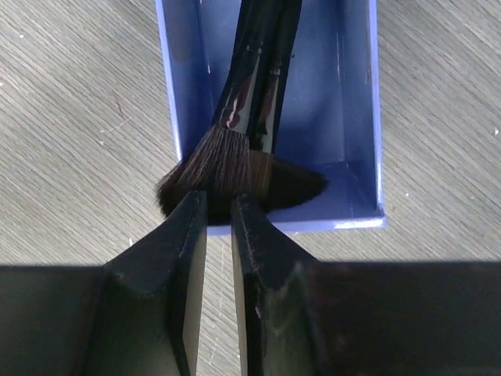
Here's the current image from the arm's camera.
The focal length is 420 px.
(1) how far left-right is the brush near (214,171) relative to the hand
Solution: left: 1 millimetre
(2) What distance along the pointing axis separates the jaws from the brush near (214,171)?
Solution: 11 millimetres
